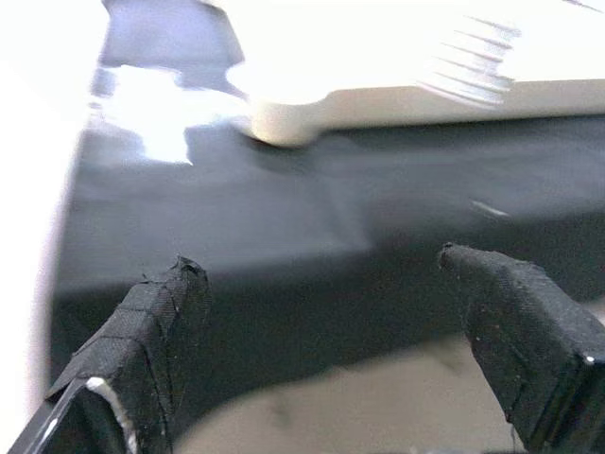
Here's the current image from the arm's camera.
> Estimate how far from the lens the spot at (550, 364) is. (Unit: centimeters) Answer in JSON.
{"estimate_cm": 6.4}
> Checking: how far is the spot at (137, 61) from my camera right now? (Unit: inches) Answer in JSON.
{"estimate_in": 14.7}
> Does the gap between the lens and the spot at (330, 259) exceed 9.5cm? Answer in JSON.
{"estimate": true}
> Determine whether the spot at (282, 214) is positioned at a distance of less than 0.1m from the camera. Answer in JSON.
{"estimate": false}
